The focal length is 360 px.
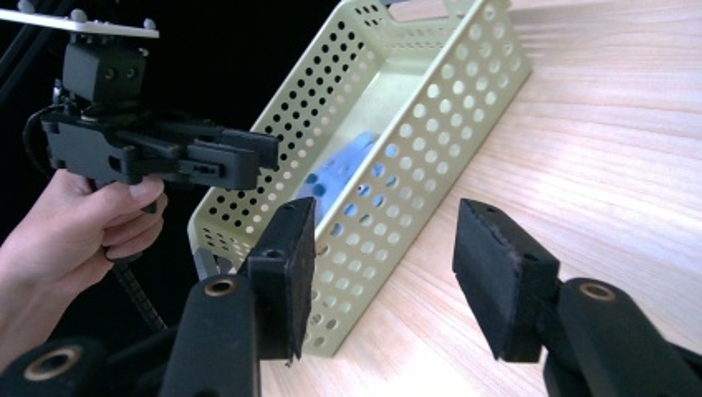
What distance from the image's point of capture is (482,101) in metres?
0.247

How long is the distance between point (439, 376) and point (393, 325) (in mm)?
47

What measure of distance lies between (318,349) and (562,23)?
0.974 ft

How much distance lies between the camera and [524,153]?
0.237 meters

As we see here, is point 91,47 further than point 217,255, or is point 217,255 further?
point 217,255

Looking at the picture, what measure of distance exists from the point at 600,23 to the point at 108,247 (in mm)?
371

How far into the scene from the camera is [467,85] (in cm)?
23.4

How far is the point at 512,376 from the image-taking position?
184mm

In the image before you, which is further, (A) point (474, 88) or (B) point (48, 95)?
(B) point (48, 95)

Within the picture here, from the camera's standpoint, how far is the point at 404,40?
0.355m

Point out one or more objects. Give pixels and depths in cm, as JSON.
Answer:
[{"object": "bare worktop", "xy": [613, 149], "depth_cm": 19.8}]

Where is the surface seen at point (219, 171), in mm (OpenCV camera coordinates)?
(-77, -17, 213)

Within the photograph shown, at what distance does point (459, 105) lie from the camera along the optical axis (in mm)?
236

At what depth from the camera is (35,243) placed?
0.216 m

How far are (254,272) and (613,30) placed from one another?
0.278 metres

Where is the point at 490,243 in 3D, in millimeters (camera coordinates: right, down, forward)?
(32, 10, 82)

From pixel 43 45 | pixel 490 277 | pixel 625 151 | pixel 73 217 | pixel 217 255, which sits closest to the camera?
pixel 490 277

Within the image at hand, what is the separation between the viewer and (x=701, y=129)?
0.174 meters
